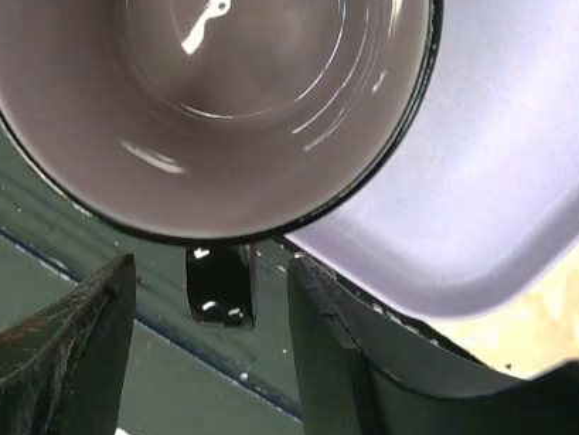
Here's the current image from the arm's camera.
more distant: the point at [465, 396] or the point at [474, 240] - The point at [474, 240]
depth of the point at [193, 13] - 163mm
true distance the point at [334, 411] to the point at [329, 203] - 39mm
